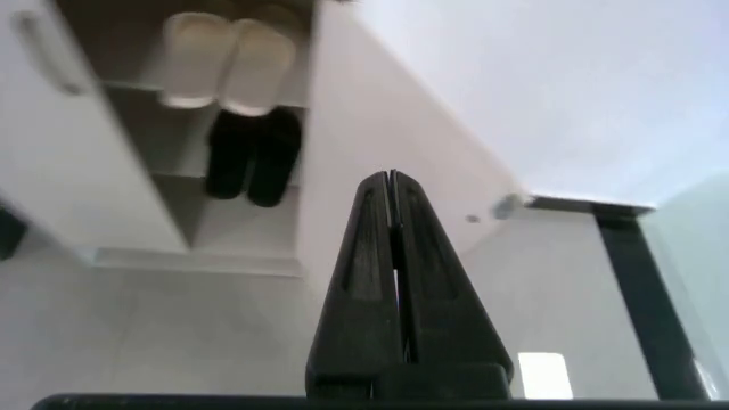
Of the point at [253, 380] and the point at [466, 47], the shallower in depth is the point at [466, 47].
The z-distance from the camera to the point at [603, 301] is 121.6 cm.
In this image, the depth of the point at [236, 158] is roughly 76.9 cm.
The range from the camera to the point at [296, 39] is 61.4 cm.
The straight-line distance between the point at [603, 301] and the point at [236, 158] is 121.6 cm.
The distance between the lens and the point at [660, 180] is 113.6 cm.
